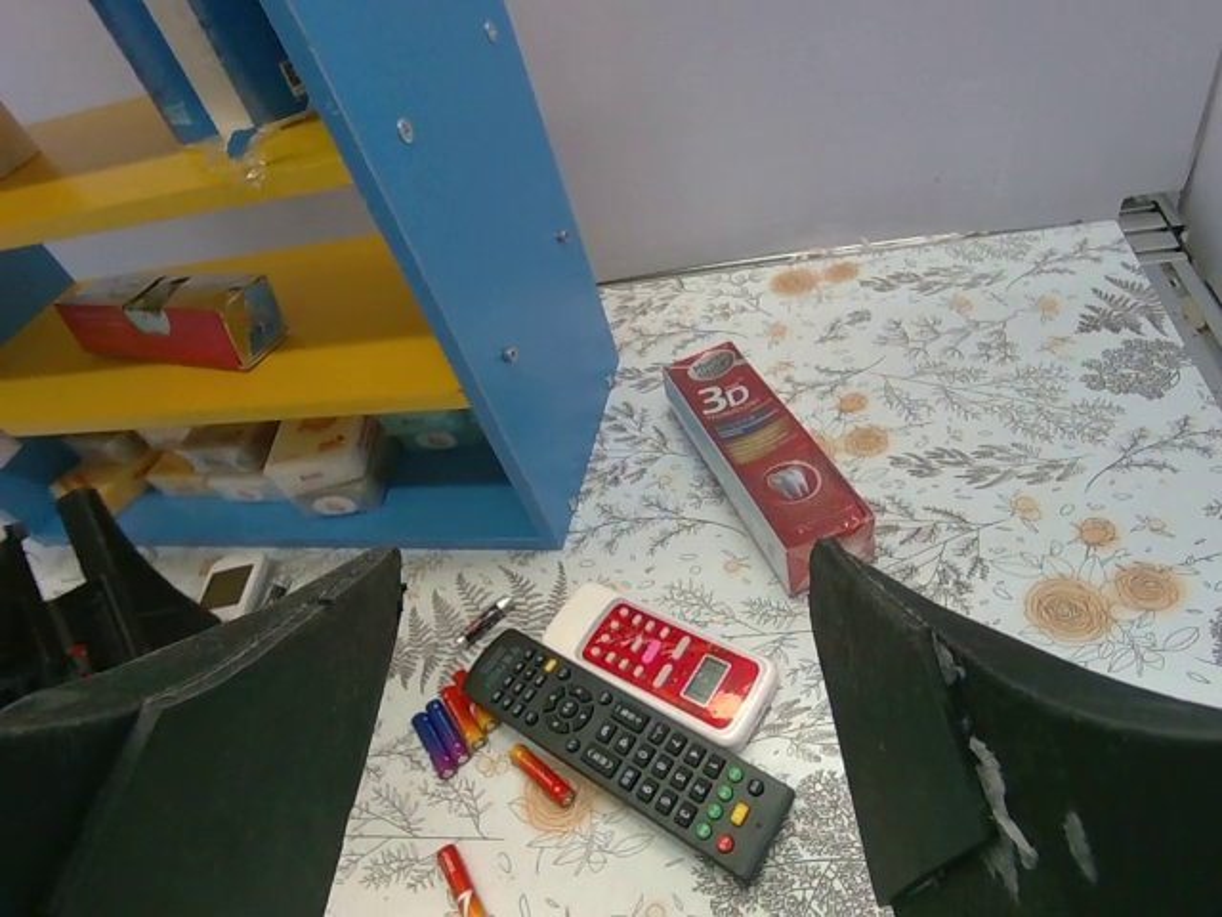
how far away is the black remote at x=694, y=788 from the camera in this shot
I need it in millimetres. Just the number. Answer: 355
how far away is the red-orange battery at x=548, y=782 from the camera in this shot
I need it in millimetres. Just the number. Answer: 385
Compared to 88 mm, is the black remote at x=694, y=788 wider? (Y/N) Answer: N
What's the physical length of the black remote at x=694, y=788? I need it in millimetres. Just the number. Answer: 183
